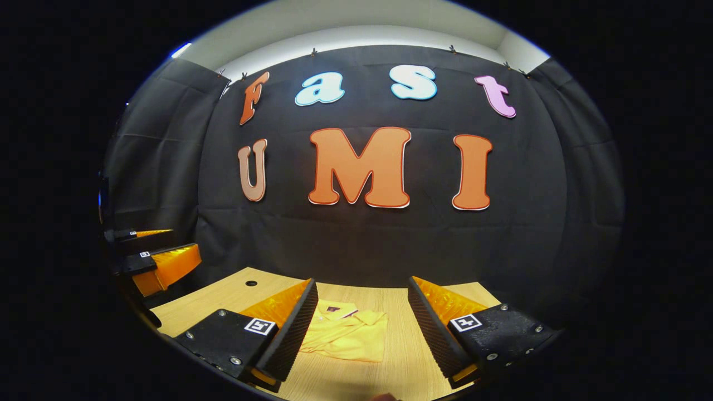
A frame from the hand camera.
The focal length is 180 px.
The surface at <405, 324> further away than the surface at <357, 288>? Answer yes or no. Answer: no
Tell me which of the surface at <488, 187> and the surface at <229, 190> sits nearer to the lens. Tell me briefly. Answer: The surface at <488, 187> is nearer.
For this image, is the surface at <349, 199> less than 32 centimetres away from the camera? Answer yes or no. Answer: no
